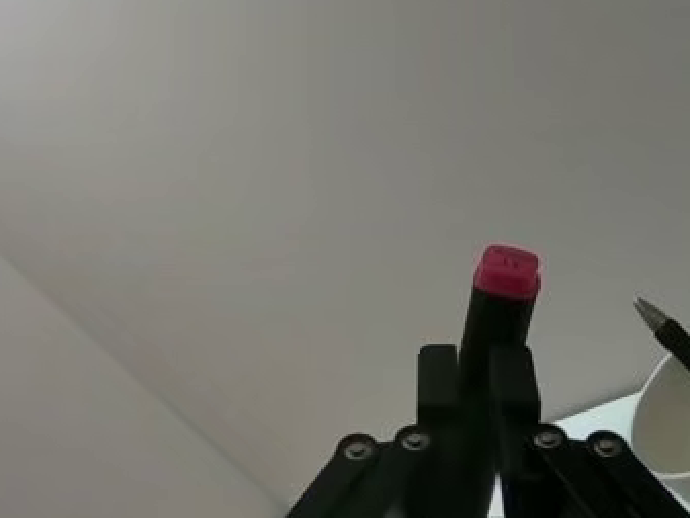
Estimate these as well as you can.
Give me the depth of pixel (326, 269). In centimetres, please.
Estimated at 68.3 centimetres.
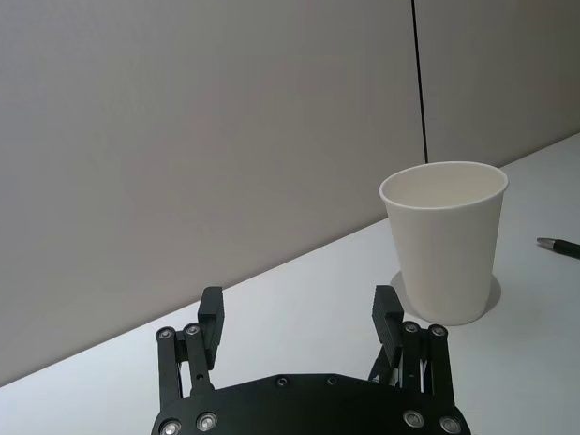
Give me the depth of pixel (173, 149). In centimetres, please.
Estimated at 35.6 centimetres.
